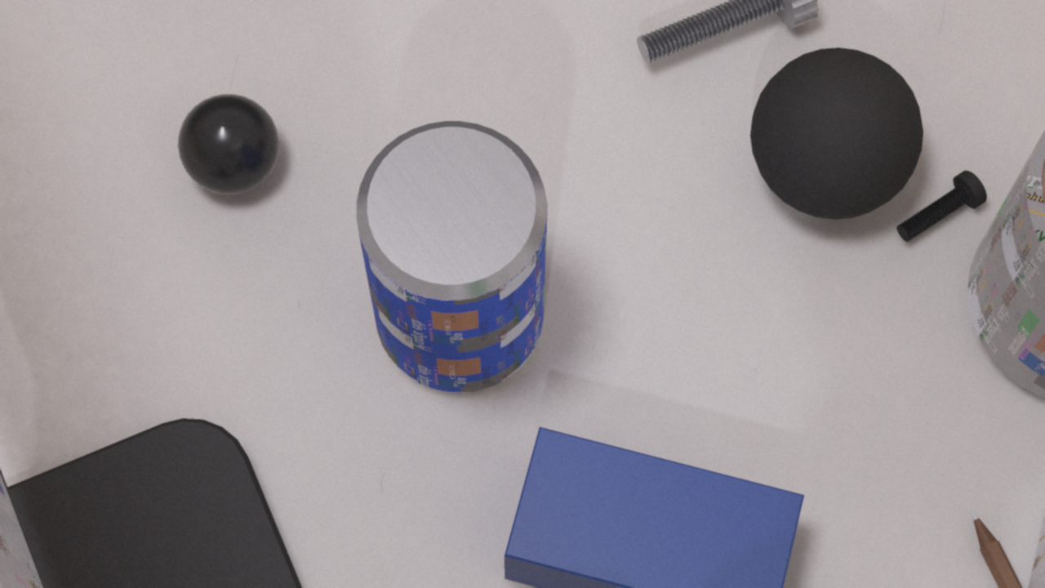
In this image, the depth of pixel (111,465) is roughly eighty-seven centimetres.
A straight line from the ball seen at (837,133) to pixel (473,35) would be seventeen centimetres long.
Of the can seen at (455,254) and the bolt seen at (722,24), the camera is farther from the bolt.
Pixel (1042,385) sits eighty-seven centimetres from the camera.
The ball seen at (837,133) has a depth from the camera of eighty-five centimetres.
From the look of it, pixel (621,198) is ninety-one centimetres from the camera.
The can seen at (455,254) lies at a distance from pixel (621,198) of about fifteen centimetres.
